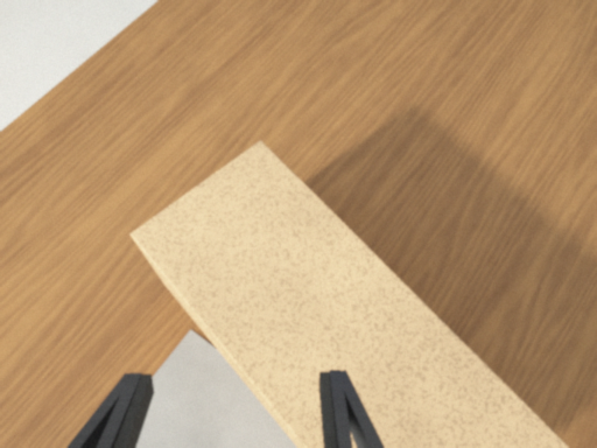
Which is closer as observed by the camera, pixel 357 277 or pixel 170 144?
pixel 357 277

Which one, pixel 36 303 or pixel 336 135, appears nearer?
pixel 36 303

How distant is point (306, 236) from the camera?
269 millimetres

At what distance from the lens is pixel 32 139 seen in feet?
1.31

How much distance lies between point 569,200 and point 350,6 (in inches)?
10.04

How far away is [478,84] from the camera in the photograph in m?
0.43

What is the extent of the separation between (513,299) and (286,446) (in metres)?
0.19

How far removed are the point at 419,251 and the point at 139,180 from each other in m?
0.22

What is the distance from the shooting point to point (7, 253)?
359mm

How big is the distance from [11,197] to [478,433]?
1.146 ft

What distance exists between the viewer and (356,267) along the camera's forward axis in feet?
0.86

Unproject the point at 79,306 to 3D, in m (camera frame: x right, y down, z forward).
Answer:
(-0.149, 0.056, 0.346)

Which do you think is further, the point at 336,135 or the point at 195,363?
the point at 336,135

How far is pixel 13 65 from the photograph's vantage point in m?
1.41

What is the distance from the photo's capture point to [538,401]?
0.33 meters

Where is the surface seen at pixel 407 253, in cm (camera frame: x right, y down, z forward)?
(7.9, 2.2, 36.9)

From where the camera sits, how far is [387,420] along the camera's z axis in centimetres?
23.3
